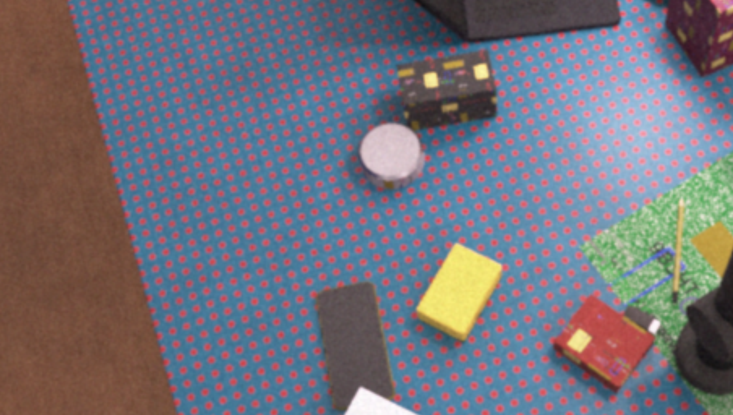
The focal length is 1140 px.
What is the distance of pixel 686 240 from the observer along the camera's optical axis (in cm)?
142.1

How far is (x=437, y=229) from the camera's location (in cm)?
146.7

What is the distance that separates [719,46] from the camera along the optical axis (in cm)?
145.8

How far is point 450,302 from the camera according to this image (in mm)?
1384

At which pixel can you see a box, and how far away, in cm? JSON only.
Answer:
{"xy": [604, 342], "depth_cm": 134.7}

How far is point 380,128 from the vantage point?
1.500m

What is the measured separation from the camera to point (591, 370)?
4.410 ft

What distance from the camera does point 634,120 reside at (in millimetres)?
1502

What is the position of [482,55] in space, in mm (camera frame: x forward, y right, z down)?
(1487, 152, -198)

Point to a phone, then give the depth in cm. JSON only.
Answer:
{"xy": [354, 342], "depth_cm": 140.5}

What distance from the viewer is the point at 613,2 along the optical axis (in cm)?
157.1

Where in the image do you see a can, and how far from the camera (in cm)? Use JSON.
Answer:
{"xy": [391, 156], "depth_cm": 148.1}

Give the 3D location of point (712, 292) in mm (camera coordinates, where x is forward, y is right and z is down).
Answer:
(1215, 369, 91)
